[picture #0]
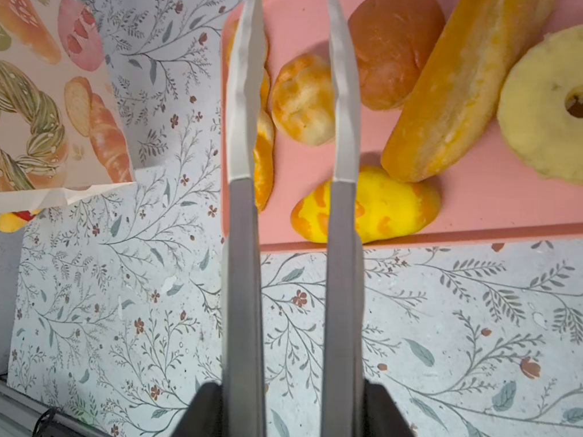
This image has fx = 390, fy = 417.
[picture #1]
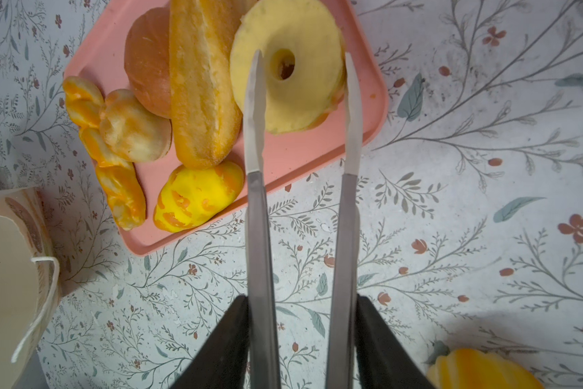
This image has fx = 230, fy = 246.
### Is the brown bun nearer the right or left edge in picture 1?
Left.

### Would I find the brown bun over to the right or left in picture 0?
Right.

